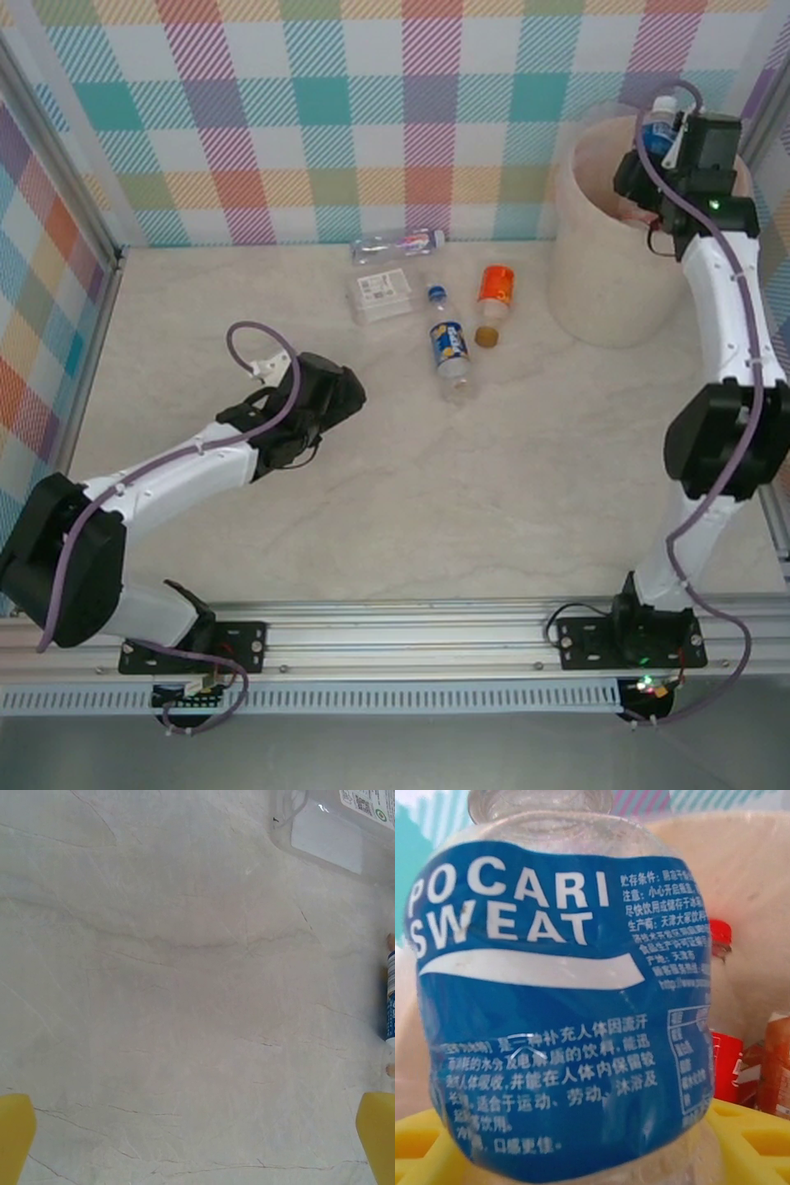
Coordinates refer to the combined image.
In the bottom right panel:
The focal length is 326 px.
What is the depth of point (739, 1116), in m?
0.07
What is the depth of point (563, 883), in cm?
6.0
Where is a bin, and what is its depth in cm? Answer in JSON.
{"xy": [789, 889], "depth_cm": 18.6}
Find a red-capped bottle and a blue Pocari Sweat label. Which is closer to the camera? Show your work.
Red-capped bottle: at (723, 1047), depth ~ 19.3 cm
Blue Pocari Sweat label: at (561, 1013), depth ~ 5.5 cm
Depths: 5.5 < 19.3
Closer to the camera: blue Pocari Sweat label
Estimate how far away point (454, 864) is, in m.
0.06
